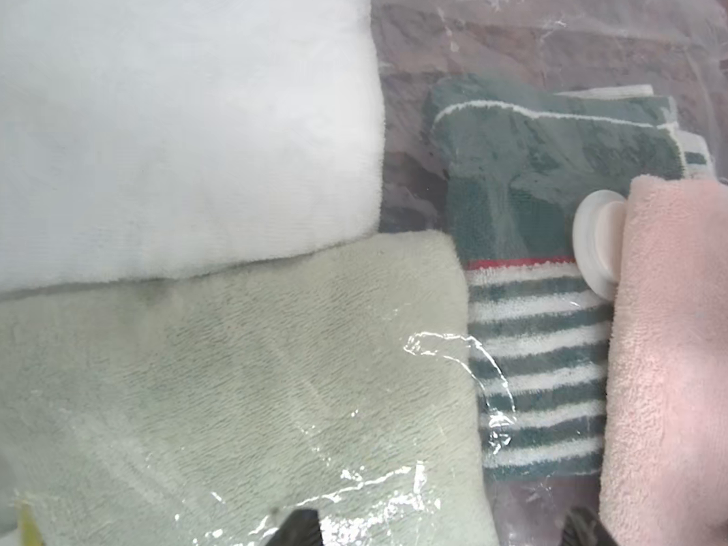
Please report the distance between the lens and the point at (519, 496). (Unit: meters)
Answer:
approx. 0.227 meters
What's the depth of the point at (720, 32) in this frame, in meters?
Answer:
approx. 0.301 meters
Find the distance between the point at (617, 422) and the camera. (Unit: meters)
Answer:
approx. 0.185 meters
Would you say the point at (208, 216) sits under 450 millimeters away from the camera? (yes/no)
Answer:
yes
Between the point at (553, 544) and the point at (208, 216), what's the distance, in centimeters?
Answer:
approx. 22.3 centimeters
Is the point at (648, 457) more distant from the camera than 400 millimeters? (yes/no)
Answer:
no
